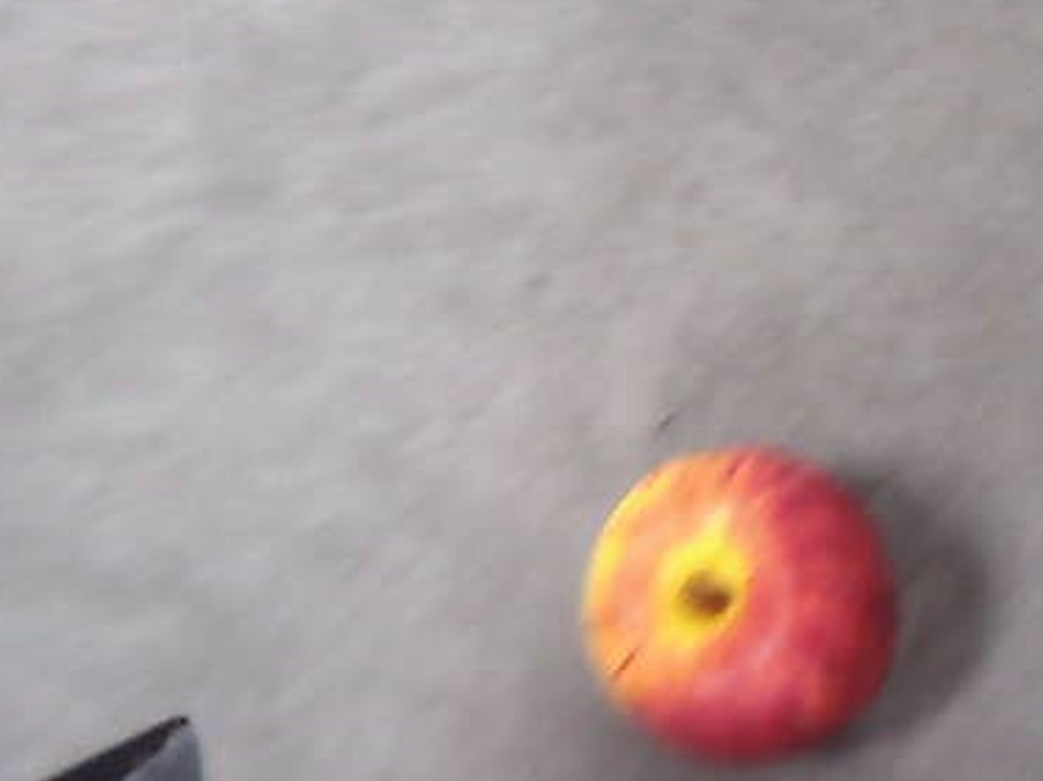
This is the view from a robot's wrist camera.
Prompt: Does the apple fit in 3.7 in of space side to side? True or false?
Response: true

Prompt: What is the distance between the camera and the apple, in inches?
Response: Somewhere near 11.4 in.

